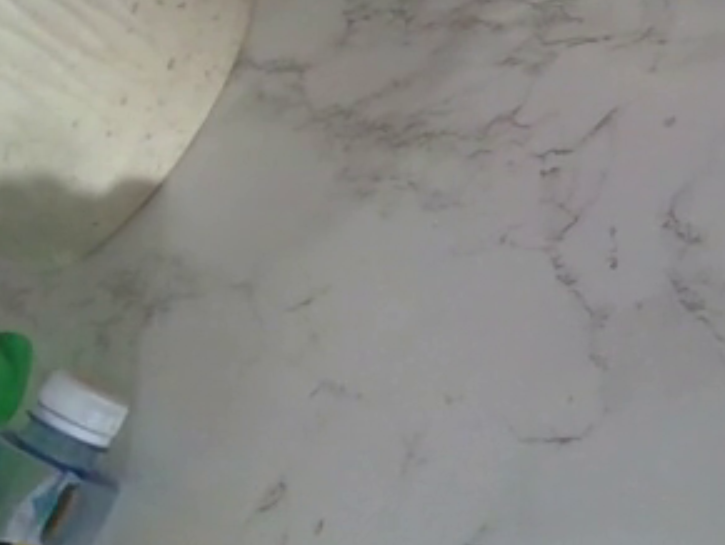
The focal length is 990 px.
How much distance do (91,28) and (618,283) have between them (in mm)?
278

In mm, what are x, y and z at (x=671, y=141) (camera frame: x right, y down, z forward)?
(84, -36, 266)

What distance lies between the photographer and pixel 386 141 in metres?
0.362

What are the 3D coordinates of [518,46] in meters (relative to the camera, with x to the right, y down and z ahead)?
(0.053, -0.077, 0.333)

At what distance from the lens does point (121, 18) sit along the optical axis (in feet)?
1.442

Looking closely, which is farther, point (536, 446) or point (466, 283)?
point (466, 283)

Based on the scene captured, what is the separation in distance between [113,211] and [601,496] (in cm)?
31.6

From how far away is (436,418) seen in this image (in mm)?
280

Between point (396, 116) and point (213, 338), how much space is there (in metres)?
0.110

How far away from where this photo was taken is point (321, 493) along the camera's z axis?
29.9 centimetres

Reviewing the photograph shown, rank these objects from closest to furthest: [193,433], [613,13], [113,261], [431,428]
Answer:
[431,428] < [613,13] < [193,433] < [113,261]

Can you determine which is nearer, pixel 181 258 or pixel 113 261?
pixel 181 258

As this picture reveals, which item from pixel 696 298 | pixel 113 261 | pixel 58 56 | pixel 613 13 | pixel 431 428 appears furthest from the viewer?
pixel 113 261

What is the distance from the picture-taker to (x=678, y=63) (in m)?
0.277

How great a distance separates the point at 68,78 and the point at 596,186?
0.258 metres

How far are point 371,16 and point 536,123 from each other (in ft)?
0.431

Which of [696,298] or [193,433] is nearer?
[696,298]

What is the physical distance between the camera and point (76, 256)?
1.646 ft

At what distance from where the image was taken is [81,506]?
38.2 cm

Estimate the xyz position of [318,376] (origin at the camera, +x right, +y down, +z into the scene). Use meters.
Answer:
(-0.014, 0.034, 0.326)

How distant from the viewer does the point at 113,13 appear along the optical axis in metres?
0.437

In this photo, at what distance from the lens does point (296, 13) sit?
46.3 cm

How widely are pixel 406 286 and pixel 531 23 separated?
10.1 cm
